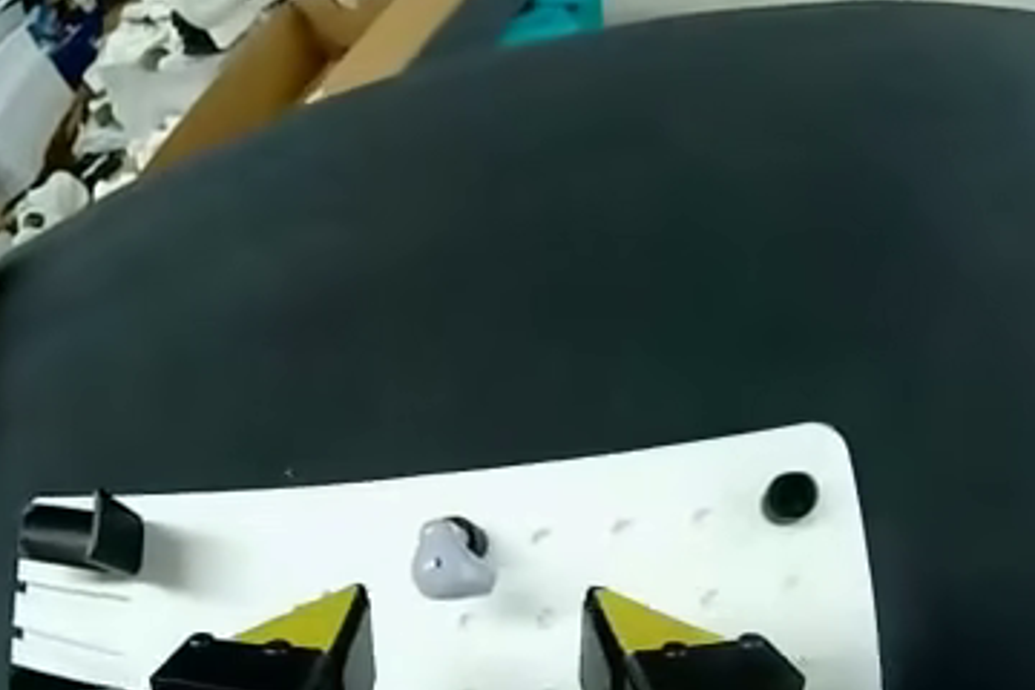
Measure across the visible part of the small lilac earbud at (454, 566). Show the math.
Actual span ≈ 1.7 cm
Opposite edges: (454, 518), (454, 599)
Span in the image = 599 − 518 = 81 px
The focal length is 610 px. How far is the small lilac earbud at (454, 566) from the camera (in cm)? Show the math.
Depth = focal length × actual span ÷ span in the image = 610 × 1.7 ÷ 81 = 12.8 cm
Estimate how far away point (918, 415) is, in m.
0.134
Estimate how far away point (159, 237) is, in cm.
26.4
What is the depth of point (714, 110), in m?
0.198
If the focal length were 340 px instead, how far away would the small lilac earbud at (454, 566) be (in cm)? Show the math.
Depth = focal length × actual span ÷ span in the image = 340 × 1.7 ÷ 81 = 7.1 cm
